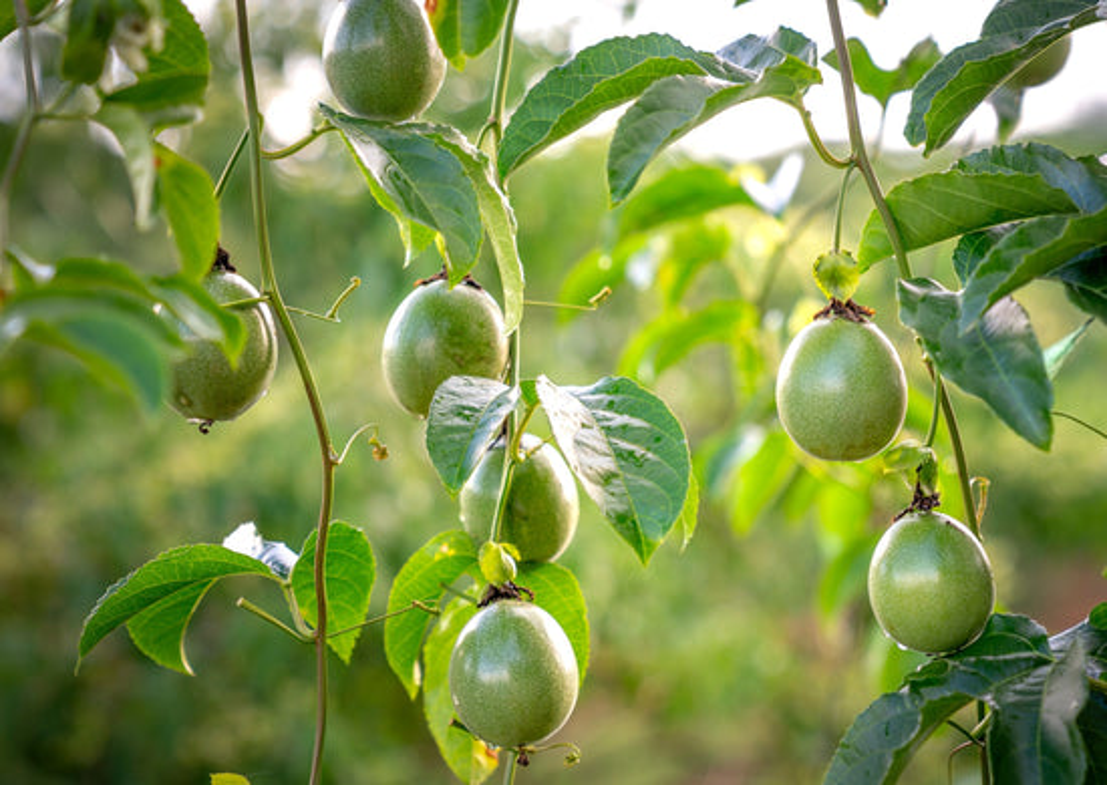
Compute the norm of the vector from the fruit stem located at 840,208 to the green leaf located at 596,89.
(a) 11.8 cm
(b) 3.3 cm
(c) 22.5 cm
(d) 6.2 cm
a

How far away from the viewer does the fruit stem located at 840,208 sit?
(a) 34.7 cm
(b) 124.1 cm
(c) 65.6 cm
c

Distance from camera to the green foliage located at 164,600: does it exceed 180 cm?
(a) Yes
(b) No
b

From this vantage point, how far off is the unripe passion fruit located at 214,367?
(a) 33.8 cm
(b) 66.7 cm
b

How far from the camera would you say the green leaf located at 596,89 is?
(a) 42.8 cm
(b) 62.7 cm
b

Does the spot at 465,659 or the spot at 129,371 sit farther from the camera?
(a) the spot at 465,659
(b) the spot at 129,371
a

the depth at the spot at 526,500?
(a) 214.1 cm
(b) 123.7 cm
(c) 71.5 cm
c

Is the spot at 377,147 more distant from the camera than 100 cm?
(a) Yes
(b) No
b

